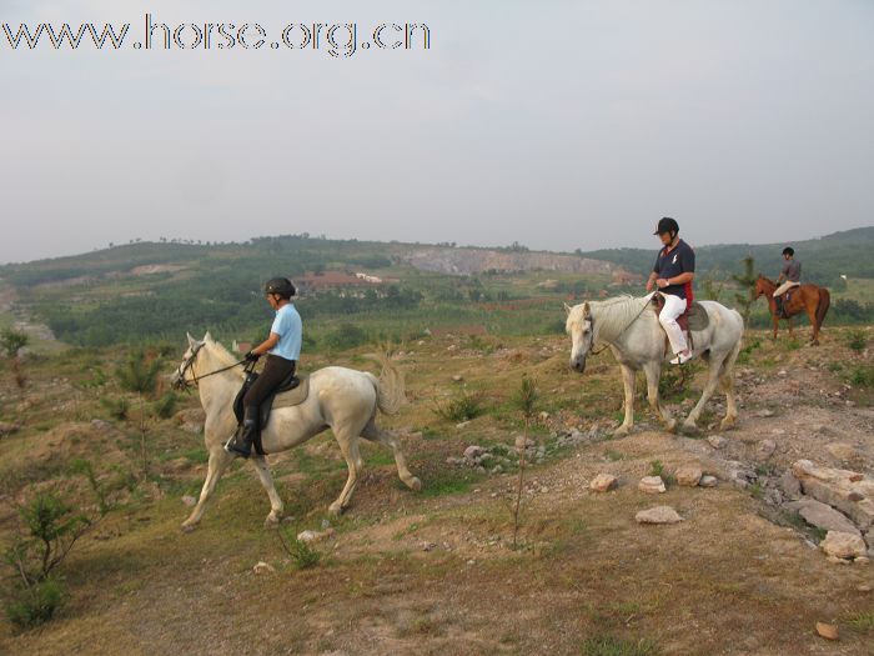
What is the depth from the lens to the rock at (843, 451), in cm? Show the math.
Opposite edges: (825, 447), (857, 453)
Real span parallel to the image plane ≈ 36.9 cm
Apparent span = √((857 - 825)² + (453 - 447)²) = 33 px
Focal length ≈ 590 px
Depth = focal length × real span / apparent span = 590 × 36.9 / 33 = 659.7 cm
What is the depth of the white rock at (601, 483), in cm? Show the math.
Opposite edges: (589, 483), (617, 483)
Real span parallel to the image plane ≈ 27.5 cm
Apparent span = 617 - 589 = 28 px
Depth = focal length × real span / apparent span = 590 × 27.5 / 28 = 579.5 cm
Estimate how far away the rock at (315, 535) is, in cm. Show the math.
Opposite edges: (296, 536), (331, 534)
Real span parallel to the image plane ≈ 34.7 cm
Apparent span = √((331 - 296)² + (536 - 534)²) = 35 px
Depth = focal length × real span / apparent span = 590 × 34.7 / 35 = 584.9 cm
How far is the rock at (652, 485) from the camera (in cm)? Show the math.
Opposite edges: (638, 485), (665, 485)
Real span parallel to the image plane ≈ 26.6 cm
Apparent span = 665 - 638 = 27 px
Depth = focal length × real span / apparent span = 590 × 26.6 / 27 = 581.3 cm
